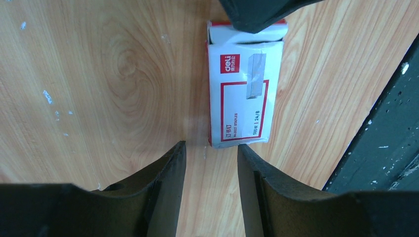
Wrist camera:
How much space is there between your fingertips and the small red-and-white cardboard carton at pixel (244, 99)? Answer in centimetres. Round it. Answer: ~4 cm.
